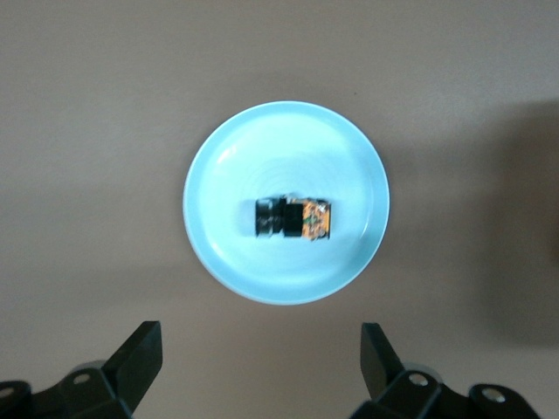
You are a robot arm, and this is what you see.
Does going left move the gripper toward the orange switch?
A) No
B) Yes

A)

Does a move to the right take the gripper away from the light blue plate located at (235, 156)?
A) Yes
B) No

A)

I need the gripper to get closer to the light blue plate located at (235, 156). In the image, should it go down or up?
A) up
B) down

A)

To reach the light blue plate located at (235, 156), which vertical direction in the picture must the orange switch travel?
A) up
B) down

A)

